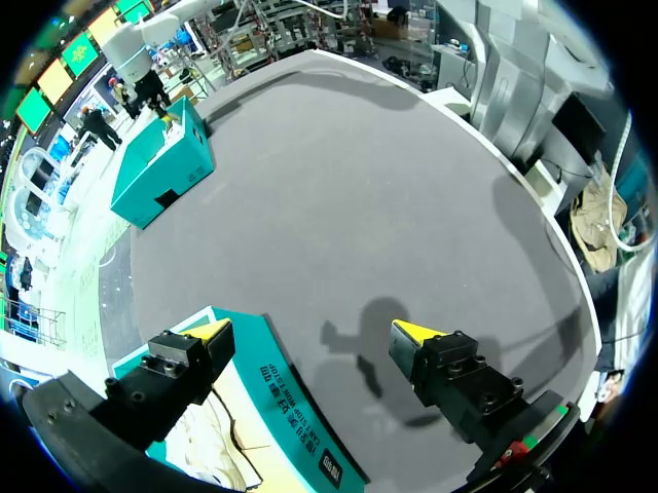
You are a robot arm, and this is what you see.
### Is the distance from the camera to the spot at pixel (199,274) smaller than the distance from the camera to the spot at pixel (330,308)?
nope

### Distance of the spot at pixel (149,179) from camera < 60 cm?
yep

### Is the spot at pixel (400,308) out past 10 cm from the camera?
yep

